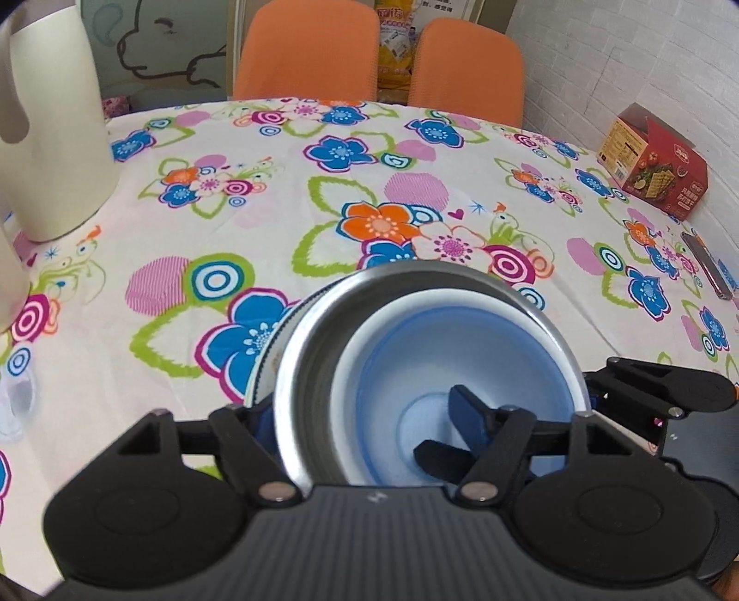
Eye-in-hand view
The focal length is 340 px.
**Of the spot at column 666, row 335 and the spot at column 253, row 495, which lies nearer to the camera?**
spot at column 253, row 495

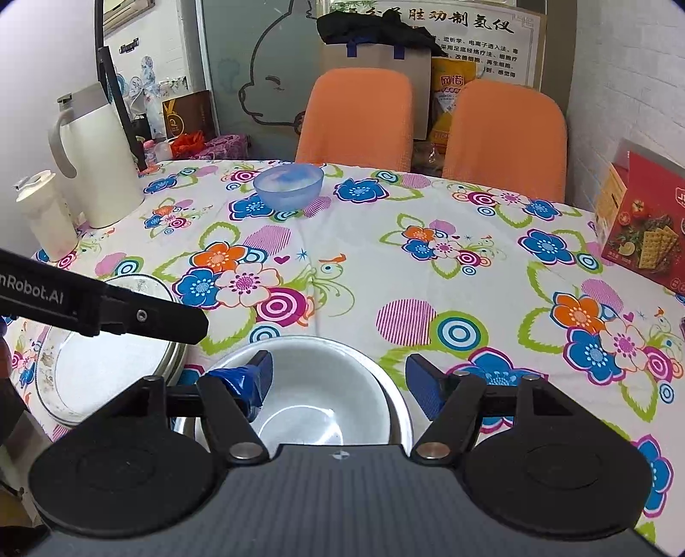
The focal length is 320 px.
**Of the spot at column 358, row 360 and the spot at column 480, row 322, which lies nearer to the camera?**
spot at column 358, row 360

